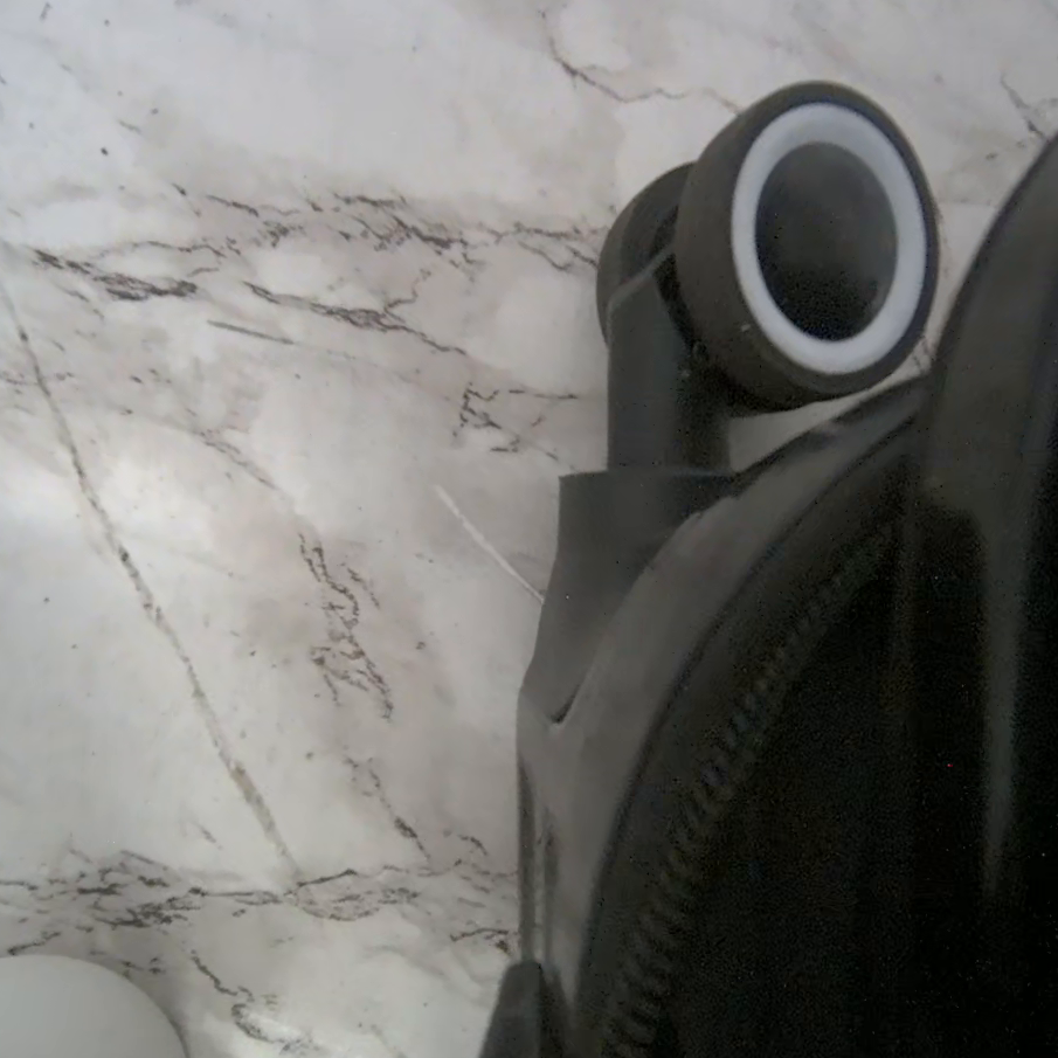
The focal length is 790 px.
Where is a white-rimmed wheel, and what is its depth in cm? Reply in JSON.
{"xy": [841, 185], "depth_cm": 13.8}
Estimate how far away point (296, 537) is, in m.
0.170
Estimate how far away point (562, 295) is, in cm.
18.3
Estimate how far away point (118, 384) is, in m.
0.161
